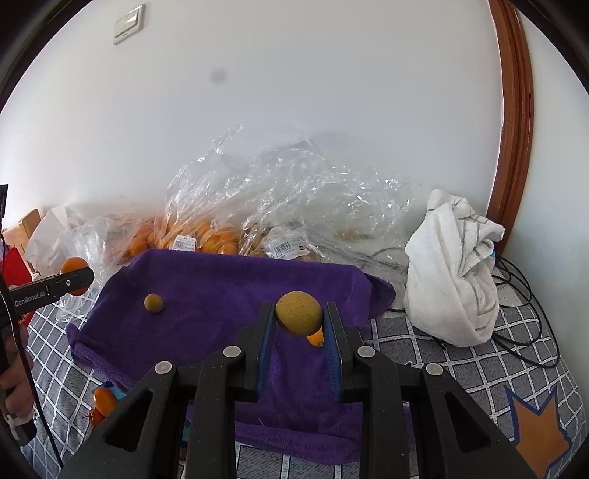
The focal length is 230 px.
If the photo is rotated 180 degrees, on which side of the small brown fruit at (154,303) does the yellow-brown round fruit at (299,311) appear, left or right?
left

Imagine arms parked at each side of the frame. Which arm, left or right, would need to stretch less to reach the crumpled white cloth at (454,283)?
right

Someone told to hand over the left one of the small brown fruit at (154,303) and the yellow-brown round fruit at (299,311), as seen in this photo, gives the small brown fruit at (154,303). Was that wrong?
no

